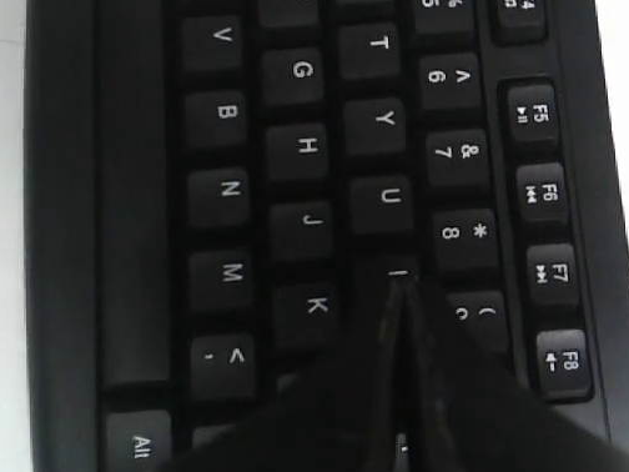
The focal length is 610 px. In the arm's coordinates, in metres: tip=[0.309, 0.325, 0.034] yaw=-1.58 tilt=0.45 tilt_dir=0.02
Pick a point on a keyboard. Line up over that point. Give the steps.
Keyboard: at (293, 109)
Going straight down, the gripper lands at: (400, 343)
Error right in the picture ≈ -0.026 m
Error up in the picture ≈ 0.054 m
Picture right, in the arm's axes = (cos(yaw), sin(yaw)) = (cos(-1.58), sin(-1.58)) = (-0.009, -1.000)
Picture up, in the arm's axes = (-sin(yaw), cos(yaw)) = (1.000, -0.009)
Move = error right × picture right + error up × picture up = -0.026 × (-0.009, -1.000) + 0.054 × (1.000, -0.009) = (0.054, 0.026) m
New position = tip + move = (0.309, 0.325) + (0.054, 0.026) = (0.363, 0.351) m
Length of the move = √(0.054² + 0.026²) = 0.060 m
Lined up to begin with (within 0.02 m)? 0.060 ≥ 0.02, so no
